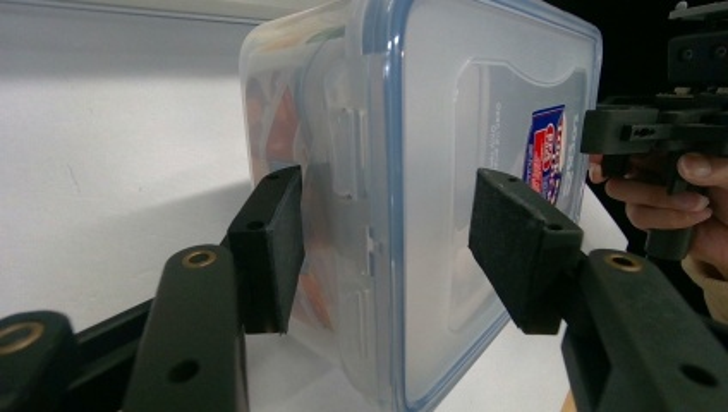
What is the distance between the camera and point 136,96? Tell me briefly.
Somewhere near 16.3 cm.
What's farther from the viewpoint: point 4,169 or point 509,345? Answer in a sentence.
Point 509,345, it's more distant.
what's the real distance point 71,88 to point 670,210
Answer in a sentence.
They're about 33.3 cm apart.
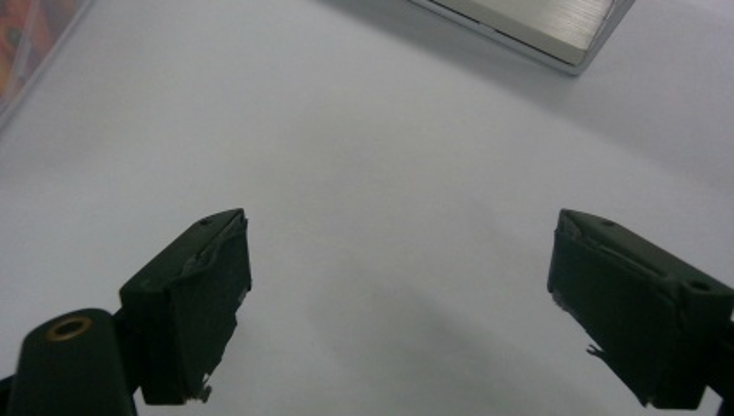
What is the distance between the camera and point 686,397? Tell me briefly.
Somewhere near 6.6 cm.
What's farther from the viewpoint: point 127,266 or point 244,118? Answer in a sentence.
Point 244,118, it's more distant.
what's the real distance point 244,118 to point 686,397
Answer in a sentence.
They're about 17.5 cm apart.
